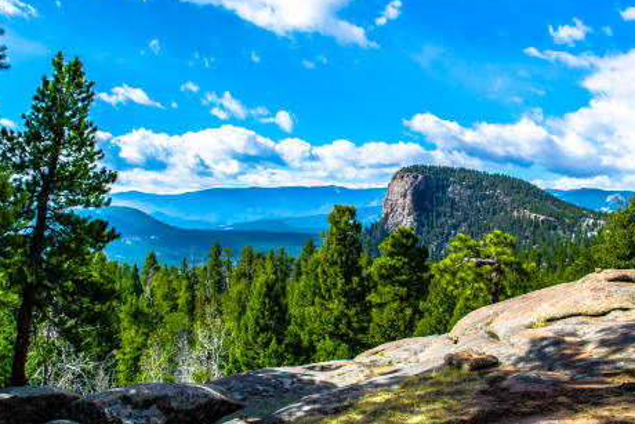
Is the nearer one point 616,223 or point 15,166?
point 15,166

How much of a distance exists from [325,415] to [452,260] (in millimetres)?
21993

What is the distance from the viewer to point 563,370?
8793 mm

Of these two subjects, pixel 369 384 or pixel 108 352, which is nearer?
pixel 369 384

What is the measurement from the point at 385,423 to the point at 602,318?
29.9 feet

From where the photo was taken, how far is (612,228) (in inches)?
1528

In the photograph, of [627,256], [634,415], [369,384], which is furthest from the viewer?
[627,256]

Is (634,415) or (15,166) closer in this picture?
(634,415)

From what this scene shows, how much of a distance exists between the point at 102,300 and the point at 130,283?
176 feet

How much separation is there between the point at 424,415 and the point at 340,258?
24.7m

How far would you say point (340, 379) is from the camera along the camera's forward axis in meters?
15.0

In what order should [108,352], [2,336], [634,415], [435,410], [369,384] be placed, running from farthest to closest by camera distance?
[108,352] > [2,336] > [369,384] > [435,410] > [634,415]

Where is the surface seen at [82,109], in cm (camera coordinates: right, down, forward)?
(-973, -430, 1776)

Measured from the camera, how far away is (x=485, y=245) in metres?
29.7

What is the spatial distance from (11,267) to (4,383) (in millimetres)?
19377

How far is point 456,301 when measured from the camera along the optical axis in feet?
133

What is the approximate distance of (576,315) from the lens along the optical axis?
1323 centimetres

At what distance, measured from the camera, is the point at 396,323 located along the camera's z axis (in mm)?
31633

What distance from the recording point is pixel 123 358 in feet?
157

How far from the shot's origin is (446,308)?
121 feet

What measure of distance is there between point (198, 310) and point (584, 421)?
7350cm

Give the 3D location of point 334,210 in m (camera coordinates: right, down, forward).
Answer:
(1.52, -0.12, 32.29)

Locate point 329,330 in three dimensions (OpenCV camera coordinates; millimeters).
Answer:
(1102, 9510, 32715)
